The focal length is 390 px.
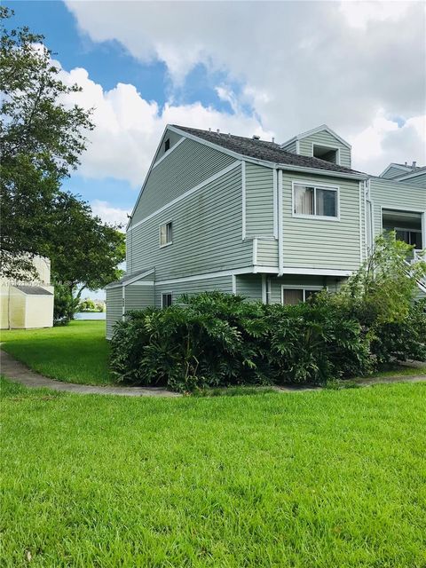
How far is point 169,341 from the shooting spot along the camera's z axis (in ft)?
27.7

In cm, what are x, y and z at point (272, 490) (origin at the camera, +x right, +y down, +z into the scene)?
(49, 170, 319)

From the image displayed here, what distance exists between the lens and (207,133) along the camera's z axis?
17312 mm

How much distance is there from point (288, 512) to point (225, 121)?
67.0 ft

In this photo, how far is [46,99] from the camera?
1162cm

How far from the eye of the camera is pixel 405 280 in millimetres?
9914

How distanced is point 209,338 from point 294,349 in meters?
1.92

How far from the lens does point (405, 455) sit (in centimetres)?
394

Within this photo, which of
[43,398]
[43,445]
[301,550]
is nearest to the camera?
[301,550]

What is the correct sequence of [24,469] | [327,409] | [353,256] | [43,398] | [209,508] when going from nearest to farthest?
[209,508] < [24,469] < [327,409] < [43,398] < [353,256]

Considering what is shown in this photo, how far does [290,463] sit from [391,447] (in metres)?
1.26

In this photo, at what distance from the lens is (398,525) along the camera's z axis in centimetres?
269

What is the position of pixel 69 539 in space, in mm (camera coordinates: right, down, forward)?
(-954, 1699, 2574)

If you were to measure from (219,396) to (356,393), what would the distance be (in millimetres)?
2564

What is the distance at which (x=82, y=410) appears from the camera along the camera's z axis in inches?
240

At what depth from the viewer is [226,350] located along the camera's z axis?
8281 mm

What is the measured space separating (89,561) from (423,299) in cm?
1119

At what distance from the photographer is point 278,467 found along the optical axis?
145 inches

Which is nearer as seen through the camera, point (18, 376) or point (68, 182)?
point (18, 376)

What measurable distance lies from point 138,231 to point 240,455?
18773mm

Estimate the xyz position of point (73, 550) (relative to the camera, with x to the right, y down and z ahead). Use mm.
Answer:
(-883, 1684, 2441)

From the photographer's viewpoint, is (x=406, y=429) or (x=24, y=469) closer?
(x=24, y=469)
